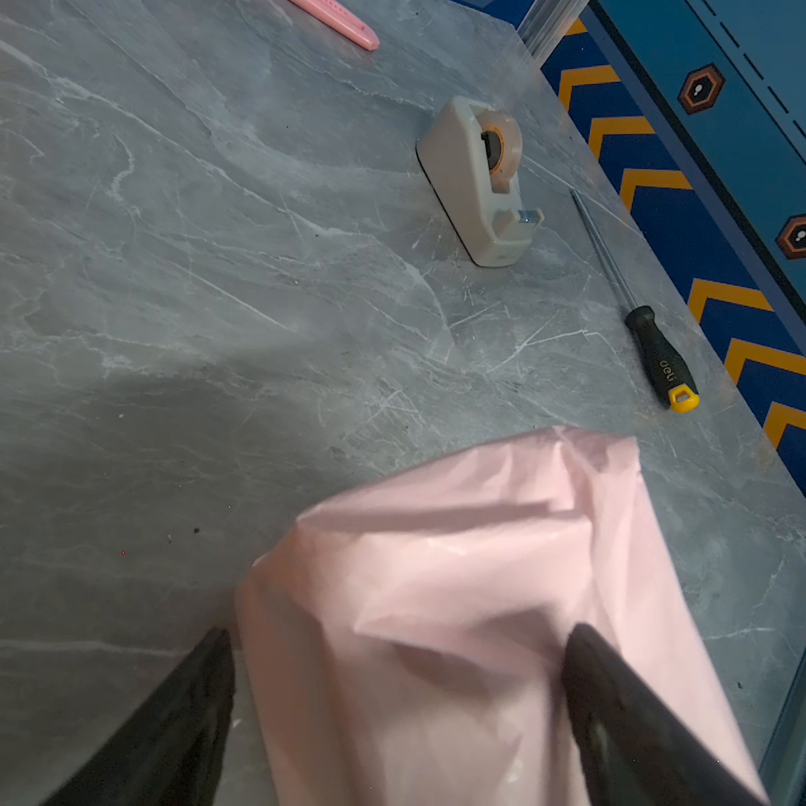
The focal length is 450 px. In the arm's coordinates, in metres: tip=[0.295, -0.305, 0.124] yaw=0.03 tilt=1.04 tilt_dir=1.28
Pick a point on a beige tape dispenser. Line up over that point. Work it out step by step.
Beige tape dispenser: pixel (472, 144)
Spot straight below the gripper: (396, 656)
Gap right in the picture ≈ 0.101 m
Gap up in the picture ≈ 0.312 m
Picture right, in the arm's axes = (cos(yaw), sin(yaw)) = (cos(0.03), sin(0.03)) = (1.000, 0.030)
Picture up, in the arm's axes = (-sin(yaw), cos(yaw)) = (-0.030, 1.000)
Move = gap right × picture right + gap up × picture up = 0.101 × (1.000, 0.030) + 0.312 × (-0.030, 1.000) = (0.092, 0.315) m
Goal = tip + move = (0.295, -0.305) + (0.092, 0.315) = (0.387, 0.010) m
Length of the move = √(0.092² + 0.315²) = 0.328 m
Lined up before the move (within 0.02 m)? 0.328 ≥ 0.02, so no
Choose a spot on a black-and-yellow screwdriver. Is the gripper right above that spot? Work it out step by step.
Black-and-yellow screwdriver: pixel (665, 365)
Spot straight below the gripper: (396, 656)
Gap right in the picture ≈ 0.321 m
Gap up in the picture ≈ 0.210 m
Picture right, in the arm's axes = (cos(yaw), sin(yaw)) = (cos(0.03), sin(0.03)) = (1.000, 0.030)
Picture up, in the arm's axes = (-sin(yaw), cos(yaw)) = (-0.030, 1.000)
Move = gap right × picture right + gap up × picture up = 0.321 × (1.000, 0.030) + 0.210 × (-0.030, 1.000) = (0.315, 0.220) m
Goal = tip + move = (0.295, -0.305) + (0.315, 0.220) = (0.610, -0.085) m
Length of the move = √(0.315² + 0.220²) = 0.384 m
Lined up (within 0.02 m)? 0.384 ≥ 0.02, so no
